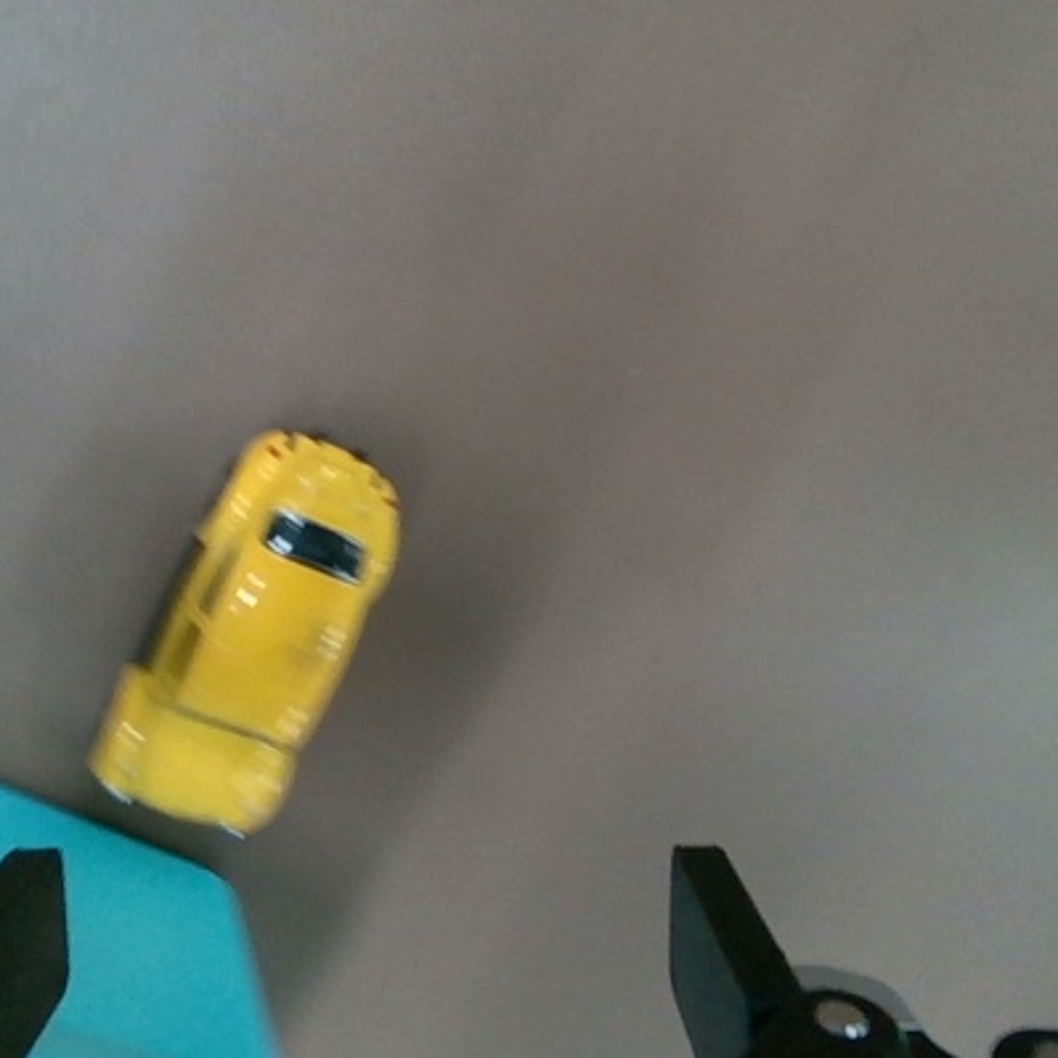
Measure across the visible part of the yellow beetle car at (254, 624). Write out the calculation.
Actual size ≈ 9.9 cm
Edges: (165, 813), (340, 447)
Size in pixels = sqrt((340 - 165)^2 + (813 - 447)^2) = 406 px
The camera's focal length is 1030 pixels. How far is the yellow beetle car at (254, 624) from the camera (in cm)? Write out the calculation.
Distance = focal length * actual size / size in pixels = 1030 * 9.9 / 406 = 25.1 cm
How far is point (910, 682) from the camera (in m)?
0.328
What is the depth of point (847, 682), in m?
0.322
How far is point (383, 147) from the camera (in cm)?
24.8
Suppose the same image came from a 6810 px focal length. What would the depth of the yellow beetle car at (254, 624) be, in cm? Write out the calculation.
Distance = focal length * actual size / size in pixels = 6810 * 9.9 / 406 = 166.1 cm
